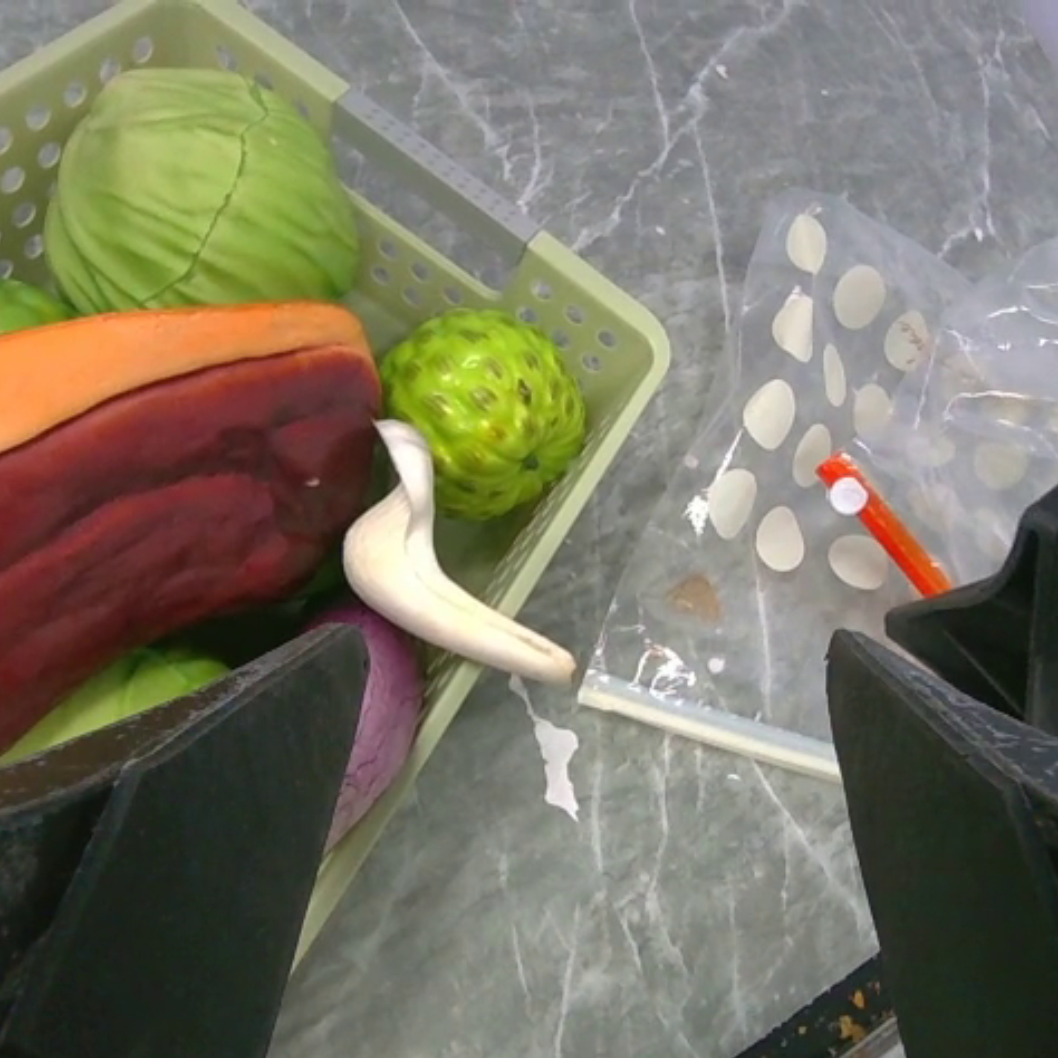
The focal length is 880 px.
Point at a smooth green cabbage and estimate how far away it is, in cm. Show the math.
Pixel: (202, 190)
Opposite edges: (50, 194), (339, 178)
Apparent size = √((339 - 50)² + (194 - 178)²) = 289 px
True size ≈ 8.4 cm
Depth = focal length · true size / apparent size = 880 · 8.4 / 289 = 25.6 cm
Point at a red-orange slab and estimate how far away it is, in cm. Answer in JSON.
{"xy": [128, 481], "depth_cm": 20.7}
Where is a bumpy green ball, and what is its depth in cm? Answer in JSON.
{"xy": [485, 409], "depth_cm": 28.1}
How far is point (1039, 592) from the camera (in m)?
0.25
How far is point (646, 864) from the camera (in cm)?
33.0
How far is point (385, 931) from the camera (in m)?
0.29
